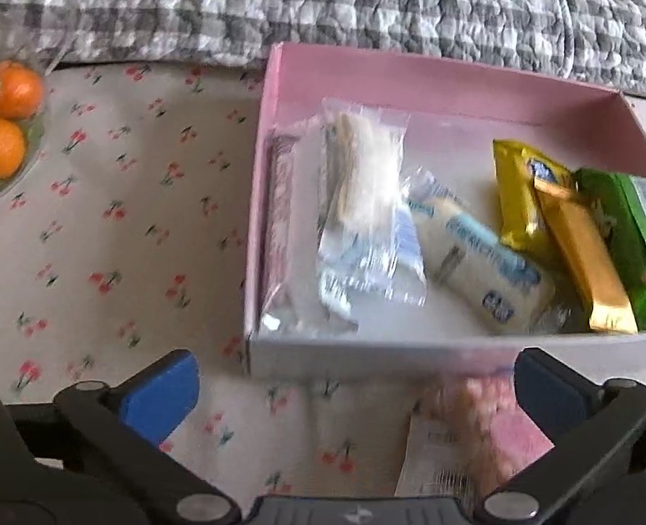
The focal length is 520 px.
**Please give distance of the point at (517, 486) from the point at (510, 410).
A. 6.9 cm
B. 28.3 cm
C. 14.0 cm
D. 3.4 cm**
C

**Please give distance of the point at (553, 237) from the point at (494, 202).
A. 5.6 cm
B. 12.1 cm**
A

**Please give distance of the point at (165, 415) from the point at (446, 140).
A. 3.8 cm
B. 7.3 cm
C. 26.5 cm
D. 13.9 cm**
C

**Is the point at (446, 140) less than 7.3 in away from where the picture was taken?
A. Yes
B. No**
B

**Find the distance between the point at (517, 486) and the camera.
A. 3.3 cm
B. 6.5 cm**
B

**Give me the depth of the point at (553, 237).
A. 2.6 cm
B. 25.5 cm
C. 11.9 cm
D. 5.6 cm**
B

